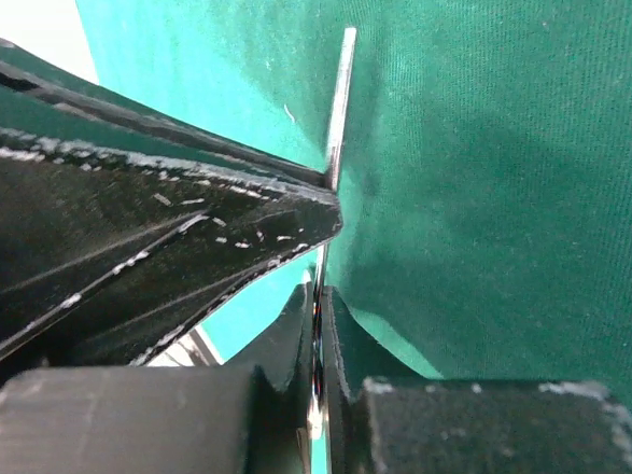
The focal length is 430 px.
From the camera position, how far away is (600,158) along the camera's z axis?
0.066m

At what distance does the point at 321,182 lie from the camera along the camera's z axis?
111 millimetres

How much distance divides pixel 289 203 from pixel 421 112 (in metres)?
0.035

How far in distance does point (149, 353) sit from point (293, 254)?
40mm

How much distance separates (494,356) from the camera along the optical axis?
0.102m

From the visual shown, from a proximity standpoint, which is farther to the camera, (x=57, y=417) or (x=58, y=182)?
(x=58, y=182)

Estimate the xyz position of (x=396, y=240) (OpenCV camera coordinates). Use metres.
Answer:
(0.022, 0.001, 0.117)

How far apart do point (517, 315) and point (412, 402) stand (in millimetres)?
71

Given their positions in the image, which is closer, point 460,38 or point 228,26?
point 460,38

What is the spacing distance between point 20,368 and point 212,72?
0.128 meters

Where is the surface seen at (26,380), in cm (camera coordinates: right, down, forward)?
(-2.3, 1.2, 3.4)

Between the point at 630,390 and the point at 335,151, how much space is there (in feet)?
0.275

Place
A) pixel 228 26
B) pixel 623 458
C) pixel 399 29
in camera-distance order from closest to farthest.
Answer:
pixel 623 458 → pixel 399 29 → pixel 228 26

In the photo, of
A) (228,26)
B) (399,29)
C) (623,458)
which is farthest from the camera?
(228,26)

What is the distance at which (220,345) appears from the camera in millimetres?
385

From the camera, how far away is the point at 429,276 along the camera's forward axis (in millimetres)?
111

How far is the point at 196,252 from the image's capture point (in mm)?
91

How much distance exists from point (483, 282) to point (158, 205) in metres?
0.072

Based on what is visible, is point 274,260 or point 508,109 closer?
point 508,109

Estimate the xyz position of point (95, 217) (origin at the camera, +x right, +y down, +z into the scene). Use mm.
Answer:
(-39, -3, 75)

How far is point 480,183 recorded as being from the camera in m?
0.087

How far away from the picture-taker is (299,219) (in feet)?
0.327

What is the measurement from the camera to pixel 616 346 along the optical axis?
0.249 feet
